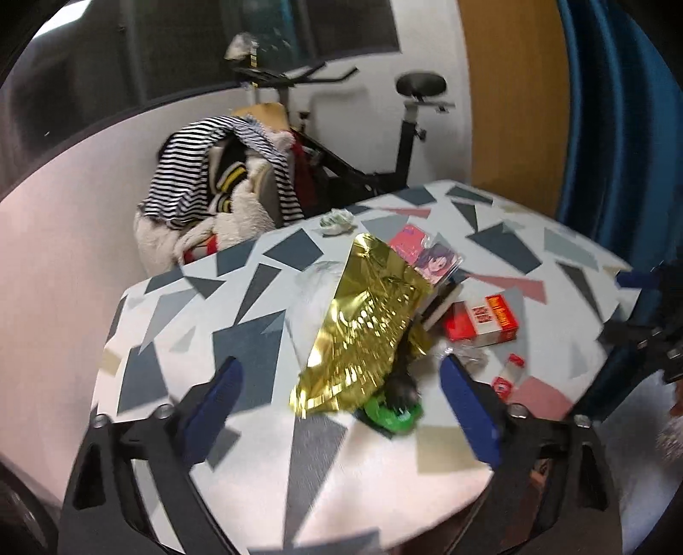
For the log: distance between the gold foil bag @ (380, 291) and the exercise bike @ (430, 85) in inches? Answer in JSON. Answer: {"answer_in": 37.8}
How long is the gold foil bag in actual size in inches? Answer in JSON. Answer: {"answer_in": 4.6}
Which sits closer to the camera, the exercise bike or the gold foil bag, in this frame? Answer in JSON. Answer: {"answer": "gold foil bag"}
